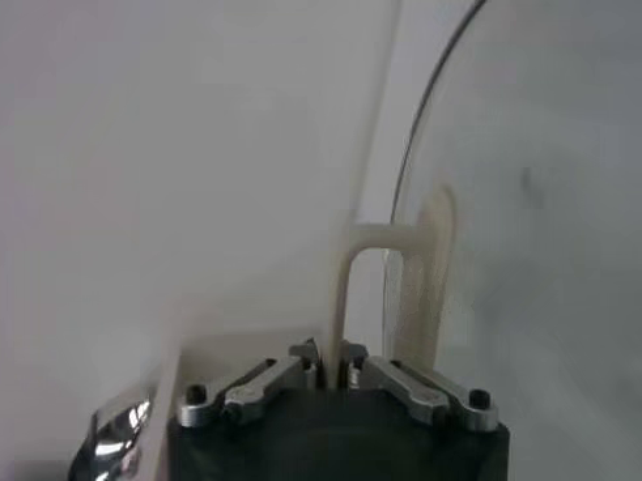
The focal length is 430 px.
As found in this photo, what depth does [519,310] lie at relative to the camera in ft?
0.699

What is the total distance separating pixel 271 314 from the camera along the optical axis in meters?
0.550

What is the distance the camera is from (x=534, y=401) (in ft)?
0.647

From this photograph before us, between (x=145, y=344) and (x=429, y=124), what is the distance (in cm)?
43.0

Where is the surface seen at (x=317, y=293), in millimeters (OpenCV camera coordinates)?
(-6, 67, 548)

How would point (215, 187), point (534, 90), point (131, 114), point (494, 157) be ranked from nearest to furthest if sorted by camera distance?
1. point (534, 90)
2. point (494, 157)
3. point (131, 114)
4. point (215, 187)

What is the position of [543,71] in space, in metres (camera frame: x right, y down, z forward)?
(0.108, -0.082, 0.210)

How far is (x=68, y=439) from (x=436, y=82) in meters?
0.648

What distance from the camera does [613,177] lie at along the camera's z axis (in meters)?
0.167

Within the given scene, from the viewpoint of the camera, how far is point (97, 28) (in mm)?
384

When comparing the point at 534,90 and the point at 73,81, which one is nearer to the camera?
the point at 534,90

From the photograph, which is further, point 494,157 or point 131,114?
point 131,114

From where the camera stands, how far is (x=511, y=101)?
233 mm

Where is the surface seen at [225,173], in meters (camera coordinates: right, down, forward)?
(-0.103, -0.072, 0.461)

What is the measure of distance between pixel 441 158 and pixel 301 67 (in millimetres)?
198

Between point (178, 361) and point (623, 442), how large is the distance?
0.461 m

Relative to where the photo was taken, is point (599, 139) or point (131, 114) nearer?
point (599, 139)

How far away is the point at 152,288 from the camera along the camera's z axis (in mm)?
506

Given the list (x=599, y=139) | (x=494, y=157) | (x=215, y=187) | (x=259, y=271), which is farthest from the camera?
(x=259, y=271)

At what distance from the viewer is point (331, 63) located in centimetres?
43.0

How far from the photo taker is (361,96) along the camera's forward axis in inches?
17.67

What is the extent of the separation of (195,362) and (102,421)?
0.407 ft

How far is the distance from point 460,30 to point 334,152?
0.654 feet
